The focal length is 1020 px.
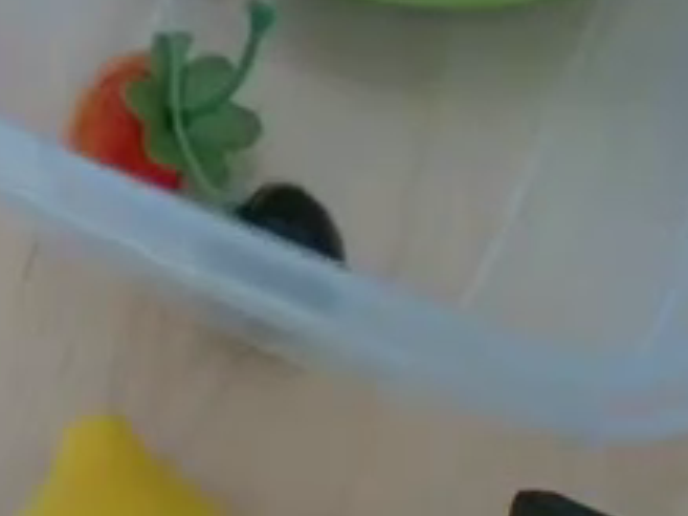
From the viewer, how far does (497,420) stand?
0.619 feet

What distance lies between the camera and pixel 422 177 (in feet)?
0.662

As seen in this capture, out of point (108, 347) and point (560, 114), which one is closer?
point (108, 347)

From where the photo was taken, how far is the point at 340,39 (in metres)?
0.209

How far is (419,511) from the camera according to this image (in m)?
0.182

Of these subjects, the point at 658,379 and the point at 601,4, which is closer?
the point at 658,379

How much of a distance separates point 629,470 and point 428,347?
0.040 meters

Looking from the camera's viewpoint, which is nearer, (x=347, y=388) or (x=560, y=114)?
(x=347, y=388)

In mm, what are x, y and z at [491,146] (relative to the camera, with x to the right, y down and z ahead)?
(26, -20, 206)

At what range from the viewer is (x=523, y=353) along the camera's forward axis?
0.633 ft

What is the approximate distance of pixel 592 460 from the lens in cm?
18.9

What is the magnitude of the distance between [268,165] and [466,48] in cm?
4.5

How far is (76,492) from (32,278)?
0.051m

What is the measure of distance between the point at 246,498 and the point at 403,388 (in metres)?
0.034

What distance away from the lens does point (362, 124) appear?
0.668ft

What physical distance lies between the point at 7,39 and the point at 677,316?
5.38 inches

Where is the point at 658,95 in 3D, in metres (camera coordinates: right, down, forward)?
(0.057, -0.030, 0.214)

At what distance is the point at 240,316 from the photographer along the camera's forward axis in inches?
7.39

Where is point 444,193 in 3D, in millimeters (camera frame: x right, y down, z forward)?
(17, -12, 201)

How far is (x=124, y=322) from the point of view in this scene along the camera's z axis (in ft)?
0.606
